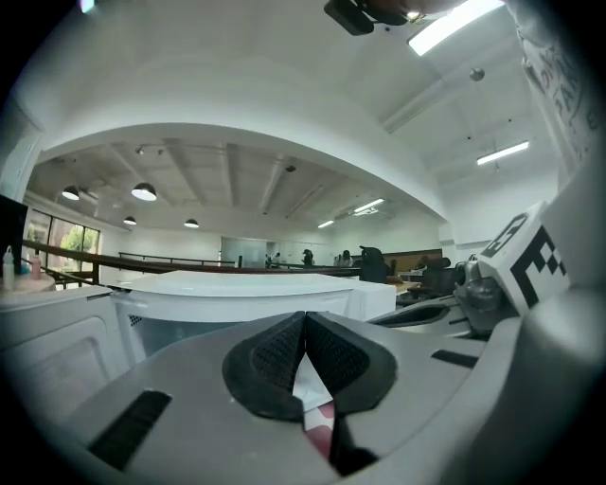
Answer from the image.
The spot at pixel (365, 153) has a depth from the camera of 65 inches.
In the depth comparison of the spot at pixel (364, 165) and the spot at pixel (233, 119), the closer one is the spot at pixel (233, 119).
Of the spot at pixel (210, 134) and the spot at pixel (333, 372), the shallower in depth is the spot at pixel (333, 372).
